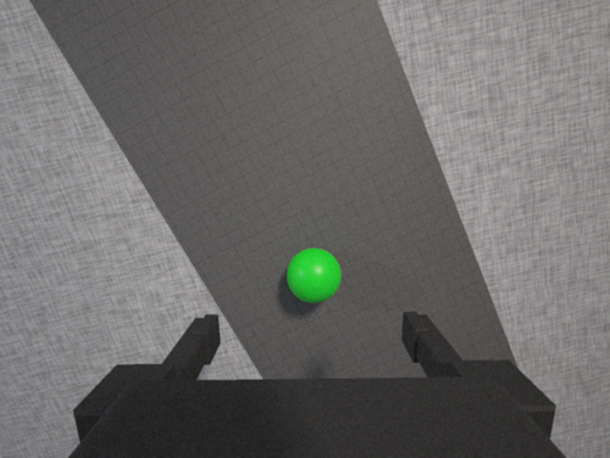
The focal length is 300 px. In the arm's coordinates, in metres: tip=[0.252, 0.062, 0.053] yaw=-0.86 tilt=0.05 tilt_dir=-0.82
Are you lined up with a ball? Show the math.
Ball: at (313, 275)
Where the gripper would land: (305, 280)
Gap right in the image ≈ 0.007 m
Gap up in the image ≈ 0.005 m
Image right, in the arm's axes = (cos(yaw), sin(yaw)) = (cos(-0.86), sin(-0.86)) = (0.652, -0.758)
Image up, in the arm's axes = (-sin(yaw), cos(yaw)) = (0.758, 0.652)
Move = gap right × image right + gap up × image up = 0.007 × (0.652, -0.758) + 0.005 × (0.758, 0.652) = (0.008, -0.002) m
Goal = tip + move = (0.252, 0.062) + (0.008, -0.002) = (0.260, 0.060) m
Distance to move = √(0.008² + (-0.002)²) = 0.008 m
Lined up (within 0.02 m)? 0.008 < 0.02, so yes
